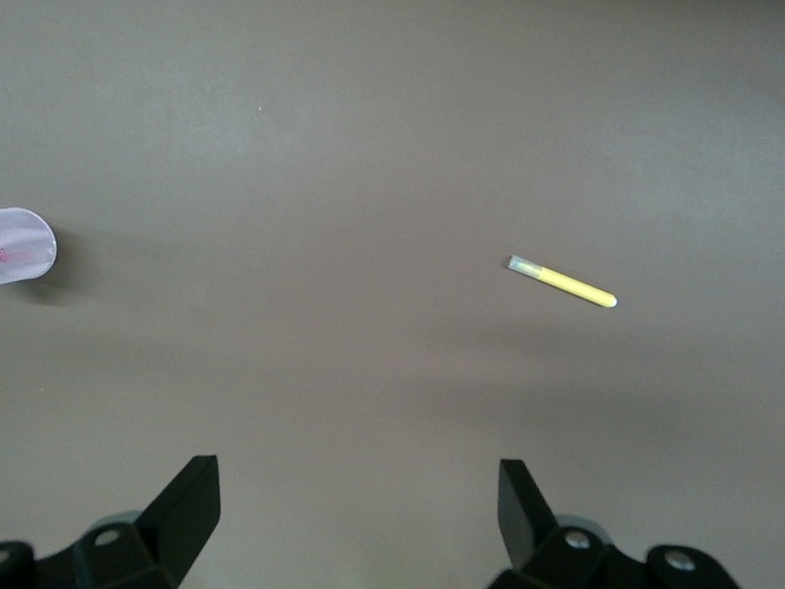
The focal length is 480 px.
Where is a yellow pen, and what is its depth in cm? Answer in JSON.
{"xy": [519, 264], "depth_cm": 54.7}
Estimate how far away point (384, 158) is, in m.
0.53
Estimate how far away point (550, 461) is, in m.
0.60
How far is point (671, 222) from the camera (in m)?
0.54
